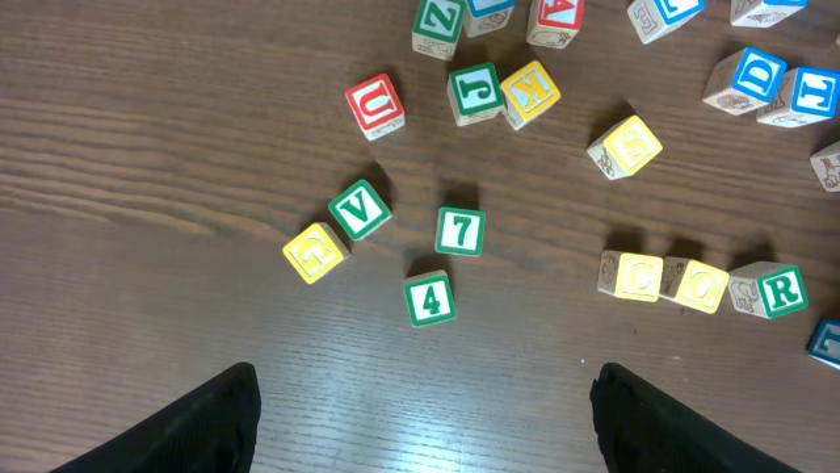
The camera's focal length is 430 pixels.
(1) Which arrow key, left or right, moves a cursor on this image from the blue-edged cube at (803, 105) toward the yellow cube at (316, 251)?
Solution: left
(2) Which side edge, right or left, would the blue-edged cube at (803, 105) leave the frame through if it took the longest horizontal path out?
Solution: left
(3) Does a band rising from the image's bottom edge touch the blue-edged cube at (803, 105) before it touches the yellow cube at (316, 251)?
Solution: no
